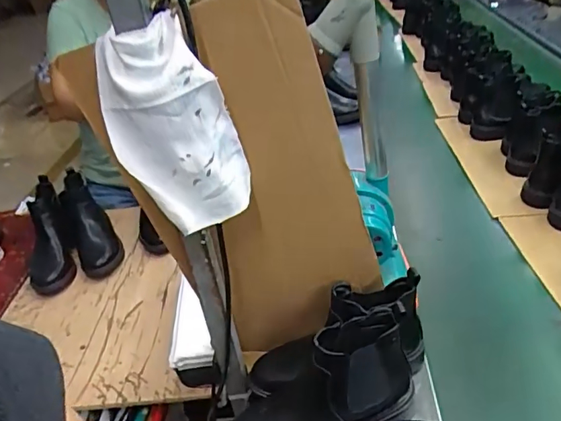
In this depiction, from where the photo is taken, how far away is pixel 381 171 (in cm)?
74.8

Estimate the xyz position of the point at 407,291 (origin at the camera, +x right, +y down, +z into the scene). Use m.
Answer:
(0.168, 0.107, 0.620)

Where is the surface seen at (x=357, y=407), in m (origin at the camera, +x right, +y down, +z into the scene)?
(0.099, 0.252, 0.604)

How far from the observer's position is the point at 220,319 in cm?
65.8

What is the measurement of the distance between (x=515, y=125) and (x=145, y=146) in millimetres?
979

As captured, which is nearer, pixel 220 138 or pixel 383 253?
pixel 220 138

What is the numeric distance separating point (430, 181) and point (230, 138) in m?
0.54

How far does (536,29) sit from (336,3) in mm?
2097

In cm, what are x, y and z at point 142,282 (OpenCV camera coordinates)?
(-30.1, 15.8, 105.1)

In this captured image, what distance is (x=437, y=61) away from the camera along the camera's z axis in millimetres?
1824

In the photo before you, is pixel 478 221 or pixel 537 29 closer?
pixel 478 221

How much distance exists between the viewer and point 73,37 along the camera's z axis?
1.22 m

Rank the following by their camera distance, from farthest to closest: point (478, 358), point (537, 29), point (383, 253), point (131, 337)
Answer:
point (537, 29) > point (131, 337) > point (478, 358) > point (383, 253)

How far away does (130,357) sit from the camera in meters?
0.89

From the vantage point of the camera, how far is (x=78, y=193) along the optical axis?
1146 millimetres

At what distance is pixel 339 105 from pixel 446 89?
60.5 cm

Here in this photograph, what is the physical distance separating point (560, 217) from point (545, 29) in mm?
1651

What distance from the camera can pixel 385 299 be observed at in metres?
0.62

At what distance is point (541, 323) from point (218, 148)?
652mm

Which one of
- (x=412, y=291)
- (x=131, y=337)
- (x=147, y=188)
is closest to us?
(x=147, y=188)

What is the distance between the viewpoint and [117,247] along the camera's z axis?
1140 mm

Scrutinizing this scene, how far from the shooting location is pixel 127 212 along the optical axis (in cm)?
130.7

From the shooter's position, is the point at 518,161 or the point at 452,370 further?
the point at 518,161
